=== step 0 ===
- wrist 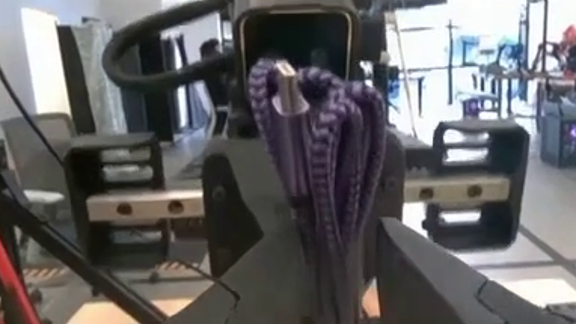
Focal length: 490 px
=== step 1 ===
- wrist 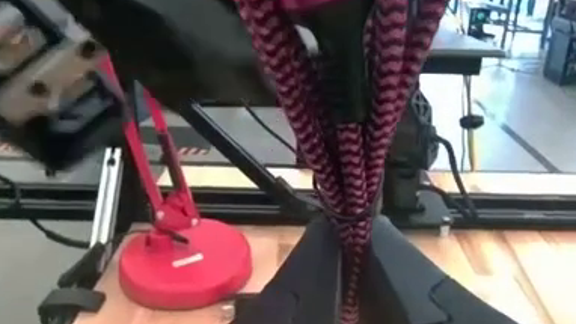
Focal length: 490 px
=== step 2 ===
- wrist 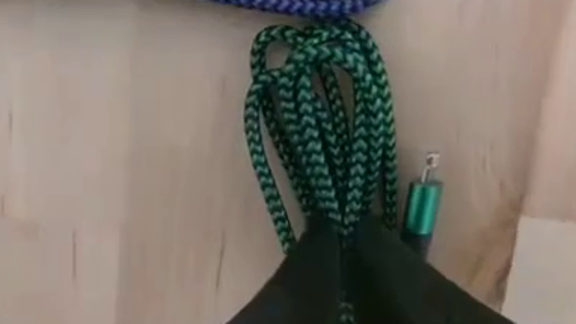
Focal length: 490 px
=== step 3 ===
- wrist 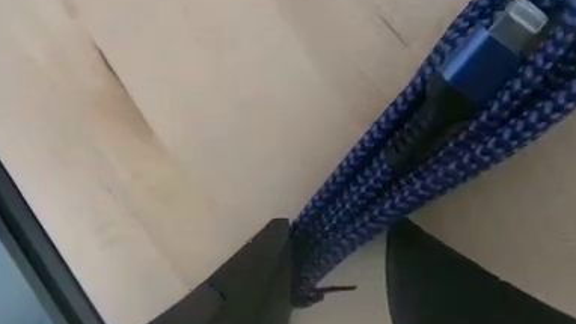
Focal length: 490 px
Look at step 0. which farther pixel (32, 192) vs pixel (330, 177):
Pixel (32, 192).
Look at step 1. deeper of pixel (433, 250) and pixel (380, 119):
Pixel (433, 250).
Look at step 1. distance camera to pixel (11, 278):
6 ft.
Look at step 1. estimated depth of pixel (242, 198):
2 ft.
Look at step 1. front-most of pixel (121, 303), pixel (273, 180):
Pixel (121, 303).
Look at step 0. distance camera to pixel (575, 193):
13 ft.
